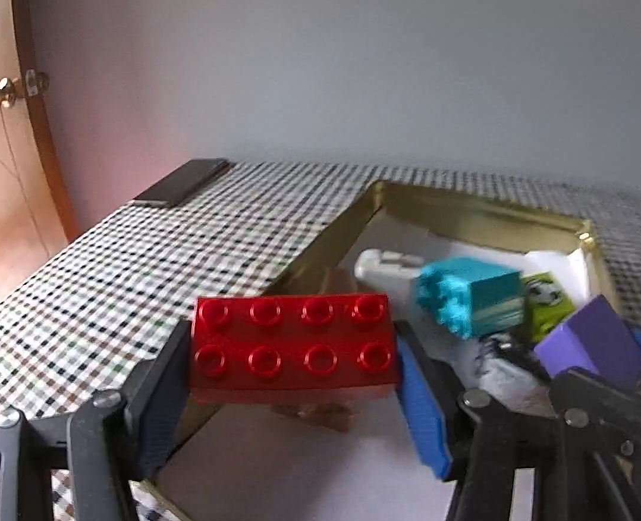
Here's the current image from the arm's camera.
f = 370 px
<question>Please tell me whether the red eight-stud brick near (x=294, y=346) or the gold tin tray near (x=481, y=209) is farther from the camera.</question>
<answer>the gold tin tray</answer>
<question>What distance is the purple block near (x=591, y=343) from the camera at?</question>
<answer>~9.6 centimetres</answer>
<question>Checking: how far is point (x=407, y=347) from the gold tin tray near (x=481, y=209)?</question>
<answer>~21.7 centimetres</answer>
<question>What's the distance to point (x=487, y=329) from the camera position?</question>
<answer>~17.6 centimetres</answer>
